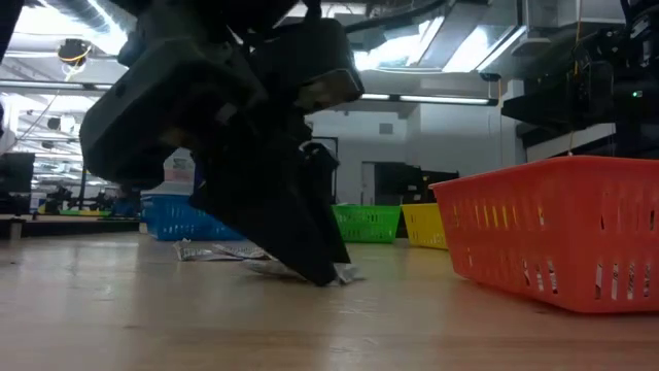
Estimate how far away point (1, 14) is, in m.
0.359
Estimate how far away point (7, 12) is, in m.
0.363
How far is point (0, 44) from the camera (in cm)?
36.8
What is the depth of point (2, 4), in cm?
35.7
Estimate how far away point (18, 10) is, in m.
0.369
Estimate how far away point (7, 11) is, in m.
0.362
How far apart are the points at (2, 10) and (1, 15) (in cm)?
0.6
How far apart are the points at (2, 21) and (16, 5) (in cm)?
2.3
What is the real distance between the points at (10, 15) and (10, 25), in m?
0.010
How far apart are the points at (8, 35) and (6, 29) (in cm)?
0.6
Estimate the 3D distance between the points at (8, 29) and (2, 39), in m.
0.013
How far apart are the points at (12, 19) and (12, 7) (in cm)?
1.2
